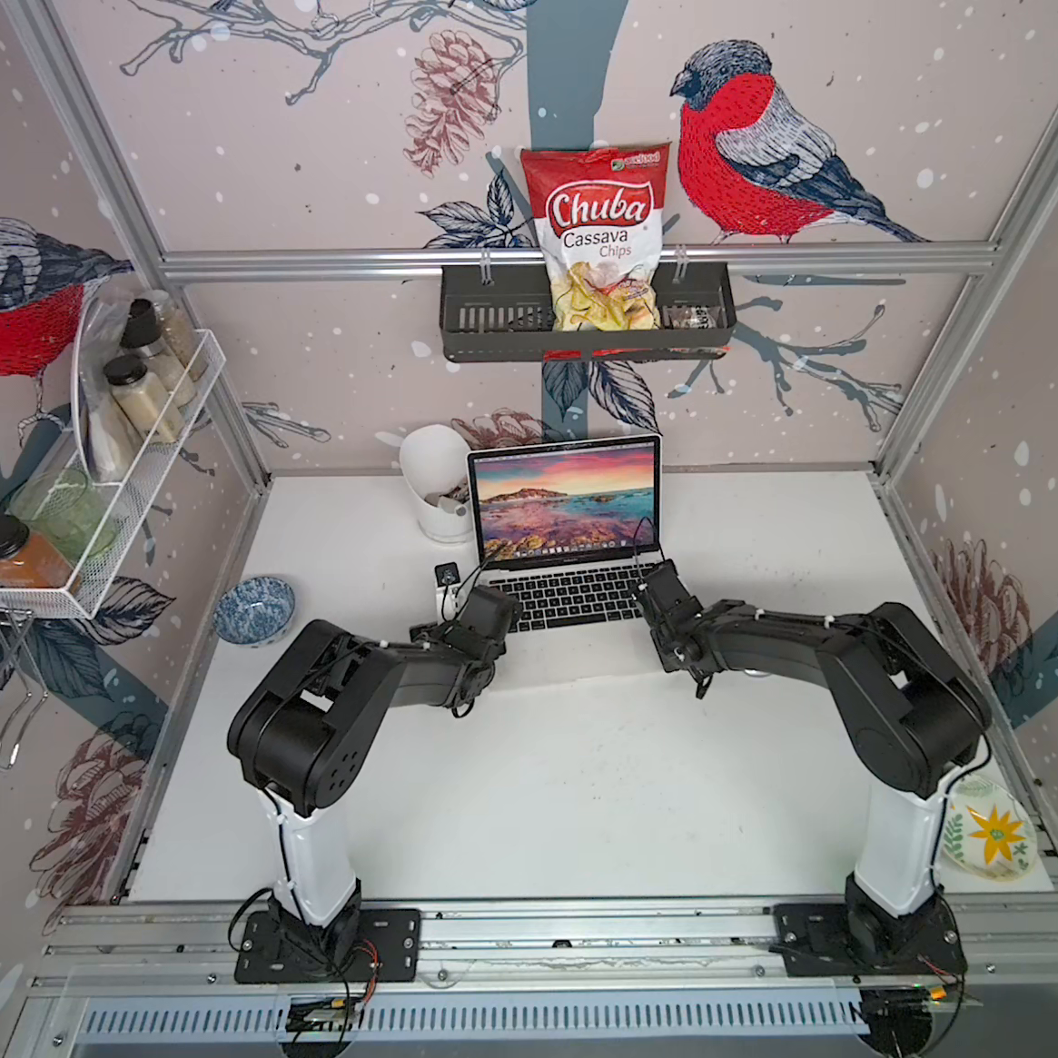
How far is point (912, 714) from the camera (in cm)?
51.5
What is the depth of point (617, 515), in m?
1.068
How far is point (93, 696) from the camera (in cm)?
83.9
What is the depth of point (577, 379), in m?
1.158
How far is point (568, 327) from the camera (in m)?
0.885
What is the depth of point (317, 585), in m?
1.074
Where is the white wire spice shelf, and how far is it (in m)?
(141, 372), 0.763 m
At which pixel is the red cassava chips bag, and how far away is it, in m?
(602, 236), 0.840 m
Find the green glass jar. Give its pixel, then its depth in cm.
(82, 522), 67.8 cm
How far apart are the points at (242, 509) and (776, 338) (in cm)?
100.6
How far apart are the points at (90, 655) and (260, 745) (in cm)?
49.1
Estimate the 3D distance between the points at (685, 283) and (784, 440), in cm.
43.5
